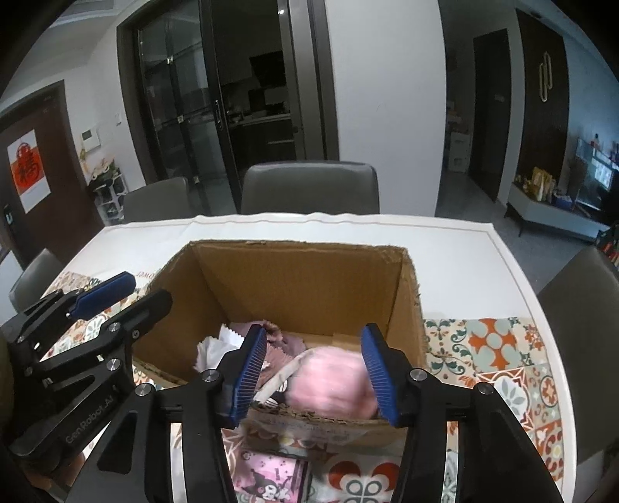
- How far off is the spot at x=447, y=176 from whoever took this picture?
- 2646 millimetres
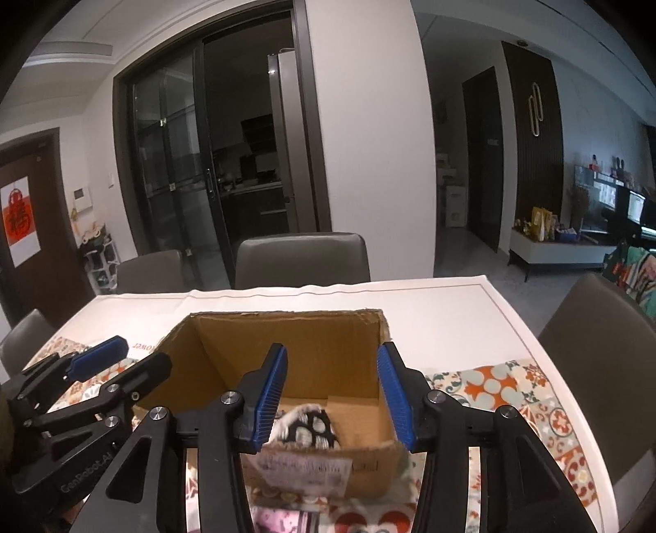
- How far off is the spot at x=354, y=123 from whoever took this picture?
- 1097 millimetres
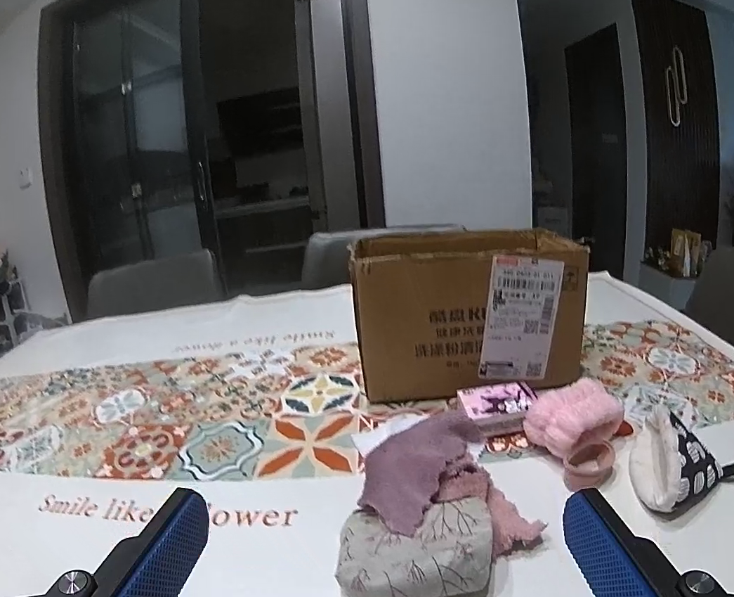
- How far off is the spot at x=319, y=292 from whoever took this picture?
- 872 millimetres
